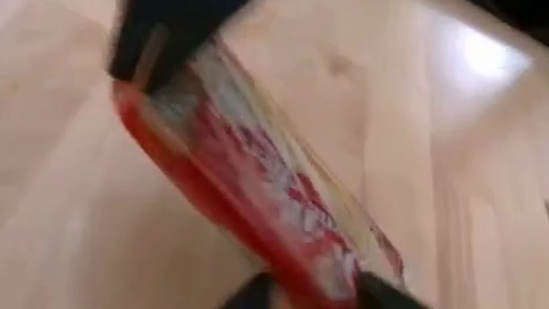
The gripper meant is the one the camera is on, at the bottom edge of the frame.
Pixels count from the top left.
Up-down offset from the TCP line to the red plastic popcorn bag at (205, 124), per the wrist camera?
Estimate: 4.2 centimeters up.
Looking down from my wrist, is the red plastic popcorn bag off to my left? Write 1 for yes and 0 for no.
1
